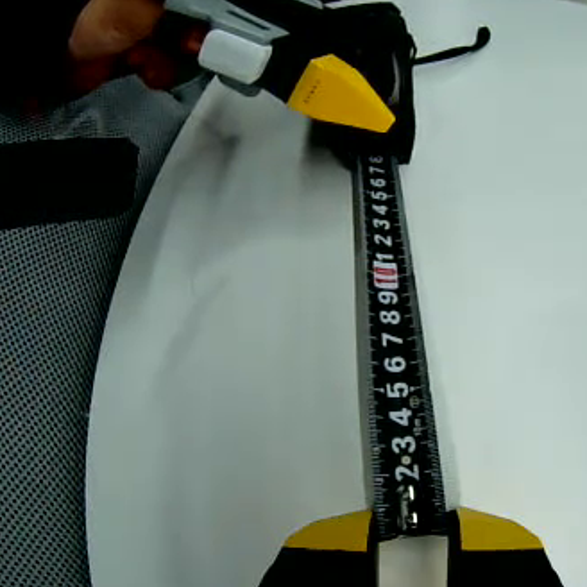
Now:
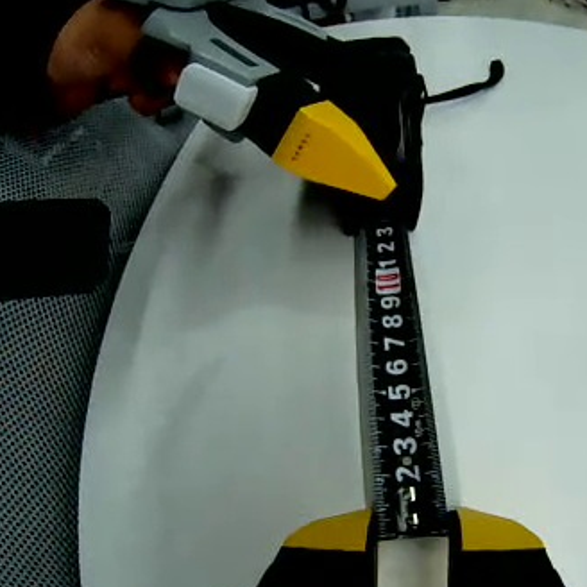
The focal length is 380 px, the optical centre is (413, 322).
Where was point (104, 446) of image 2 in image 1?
[118, 375]
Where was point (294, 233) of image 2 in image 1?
[301, 170]
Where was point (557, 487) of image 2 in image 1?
[544, 384]
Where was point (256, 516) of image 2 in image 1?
[261, 419]
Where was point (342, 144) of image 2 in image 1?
[348, 87]
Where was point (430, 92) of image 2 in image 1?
[419, 53]
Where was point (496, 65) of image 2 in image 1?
[483, 31]
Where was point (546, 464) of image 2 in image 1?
[532, 362]
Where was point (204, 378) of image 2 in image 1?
[216, 301]
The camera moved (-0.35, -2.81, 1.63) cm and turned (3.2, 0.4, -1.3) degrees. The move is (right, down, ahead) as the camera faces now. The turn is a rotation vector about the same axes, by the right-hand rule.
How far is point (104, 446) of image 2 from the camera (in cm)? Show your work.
In image 1: (118, 375)
Lens distortion: too large to triangulate
Estimated depth ≈ 13.2 cm
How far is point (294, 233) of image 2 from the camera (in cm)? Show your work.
In image 1: (301, 170)
Lens distortion: too large to triangulate
Estimated depth ≈ 18.7 cm
